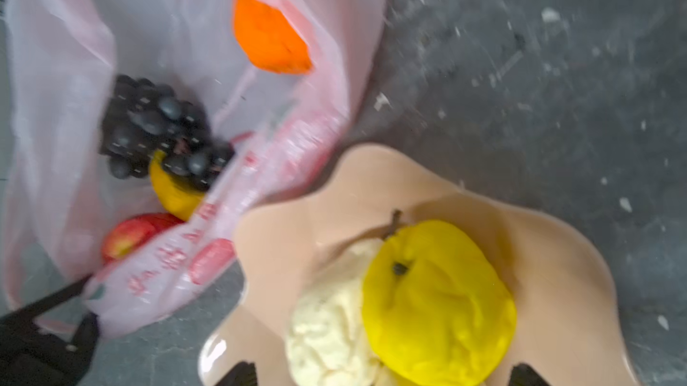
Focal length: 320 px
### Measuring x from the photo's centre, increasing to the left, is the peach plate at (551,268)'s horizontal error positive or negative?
Negative

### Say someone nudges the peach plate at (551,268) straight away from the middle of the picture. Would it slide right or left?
Right

